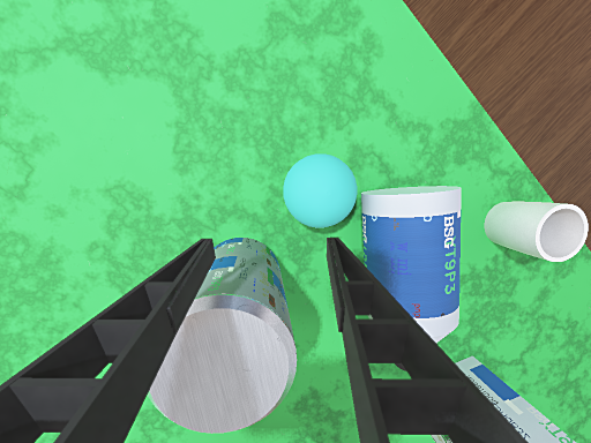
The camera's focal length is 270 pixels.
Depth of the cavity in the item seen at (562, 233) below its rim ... 4.8 cm
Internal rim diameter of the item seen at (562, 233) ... 3.9 cm
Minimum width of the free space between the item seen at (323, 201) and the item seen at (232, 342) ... 3.4 cm
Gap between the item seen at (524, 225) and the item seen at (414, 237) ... 5.9 cm
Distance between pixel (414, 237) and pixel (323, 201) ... 6.4 cm
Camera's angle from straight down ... 11°
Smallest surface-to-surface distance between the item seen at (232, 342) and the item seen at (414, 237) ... 6.7 cm
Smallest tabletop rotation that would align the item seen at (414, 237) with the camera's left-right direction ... 85°
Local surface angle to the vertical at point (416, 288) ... 67°
